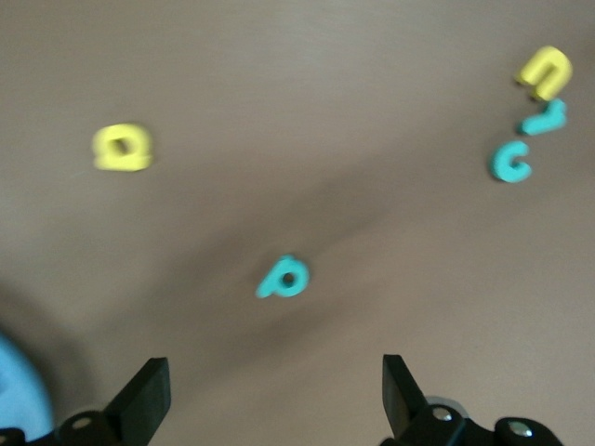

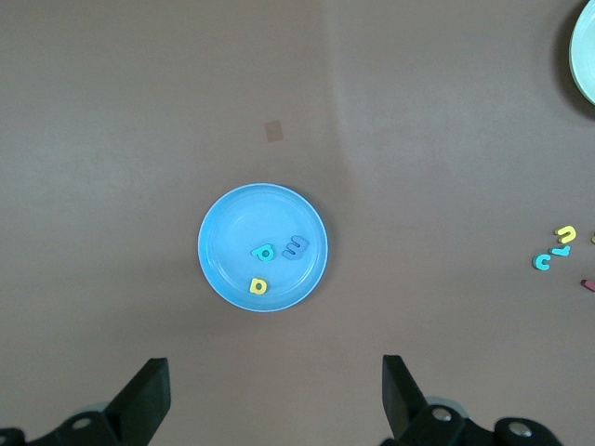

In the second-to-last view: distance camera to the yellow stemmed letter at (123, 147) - 20.7cm
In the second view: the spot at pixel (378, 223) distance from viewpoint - 55.7cm
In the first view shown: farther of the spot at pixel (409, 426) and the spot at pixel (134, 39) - The spot at pixel (134, 39)
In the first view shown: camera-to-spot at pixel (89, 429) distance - 10.0cm
